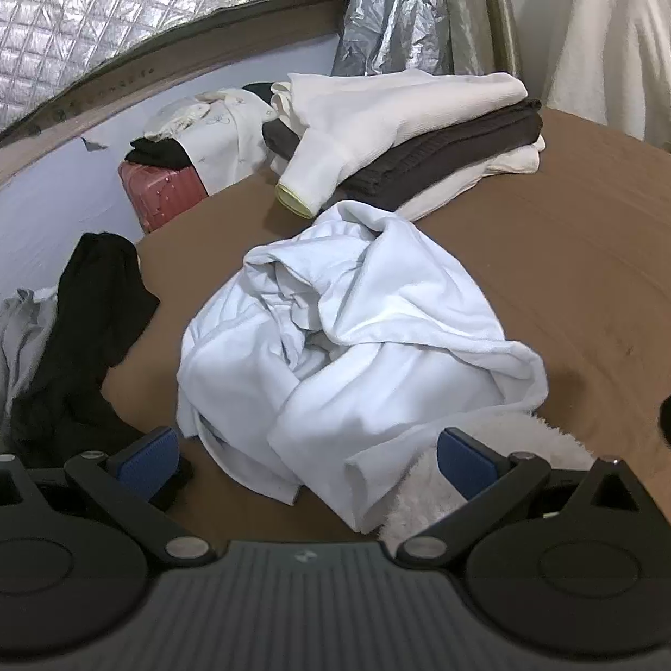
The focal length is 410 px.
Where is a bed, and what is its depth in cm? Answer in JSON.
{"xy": [596, 283], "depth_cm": 33.0}
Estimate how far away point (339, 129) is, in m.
0.374
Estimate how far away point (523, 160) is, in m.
0.452
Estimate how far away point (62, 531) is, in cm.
6.1
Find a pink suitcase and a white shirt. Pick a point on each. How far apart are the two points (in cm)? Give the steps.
Pink suitcase: pixel (168, 190), depth: about 60.2 cm
White shirt: pixel (352, 347), depth: about 28.4 cm
Offset across the image: about 37.3 cm
Depth offset = 60.2 - 28.4 = 31.8 cm
Straight-line distance = sqrt(offset across the image^2 + depth offset^2) = sqrt(37.3^2 + 31.8^2) = 49.0 cm
